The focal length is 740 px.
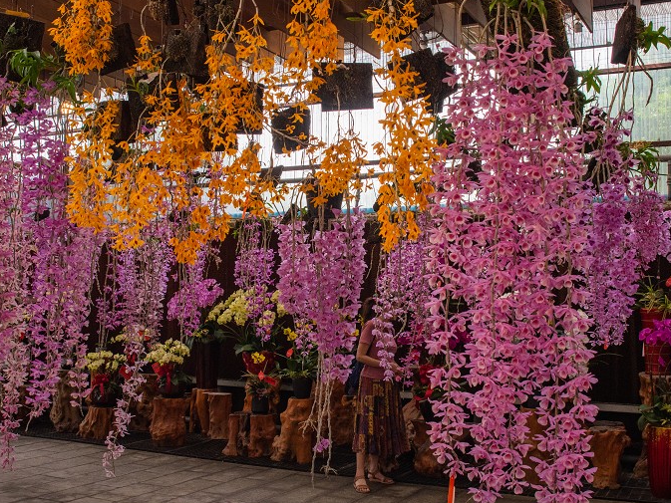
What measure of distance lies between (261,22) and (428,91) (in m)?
0.89

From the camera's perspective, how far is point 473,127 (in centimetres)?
243

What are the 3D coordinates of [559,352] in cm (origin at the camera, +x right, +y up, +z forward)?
(74, -33, 242)

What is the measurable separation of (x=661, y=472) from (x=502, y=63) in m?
3.58

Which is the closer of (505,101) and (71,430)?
(505,101)

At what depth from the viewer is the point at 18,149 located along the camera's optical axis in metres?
4.26

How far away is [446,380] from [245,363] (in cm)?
419

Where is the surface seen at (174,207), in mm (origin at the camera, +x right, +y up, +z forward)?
(-888, 243, 4093)

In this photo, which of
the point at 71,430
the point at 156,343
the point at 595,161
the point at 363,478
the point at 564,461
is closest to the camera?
the point at 564,461

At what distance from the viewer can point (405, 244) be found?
5393 millimetres

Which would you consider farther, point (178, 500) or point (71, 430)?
point (71, 430)

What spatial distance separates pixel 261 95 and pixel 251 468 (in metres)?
3.33

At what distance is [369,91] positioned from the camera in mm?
3669

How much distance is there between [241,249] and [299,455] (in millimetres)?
1795

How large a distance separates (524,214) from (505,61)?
51cm

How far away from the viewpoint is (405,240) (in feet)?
17.1

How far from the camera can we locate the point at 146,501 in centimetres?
485

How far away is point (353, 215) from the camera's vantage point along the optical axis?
5667 millimetres

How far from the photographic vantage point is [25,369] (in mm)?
5055

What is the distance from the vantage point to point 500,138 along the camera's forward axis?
237 centimetres

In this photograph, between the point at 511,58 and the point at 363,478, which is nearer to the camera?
the point at 511,58

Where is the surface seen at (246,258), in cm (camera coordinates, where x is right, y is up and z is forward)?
(-77, -6, 646)

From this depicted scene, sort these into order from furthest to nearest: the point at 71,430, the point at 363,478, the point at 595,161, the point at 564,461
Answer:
the point at 71,430 > the point at 363,478 > the point at 595,161 > the point at 564,461
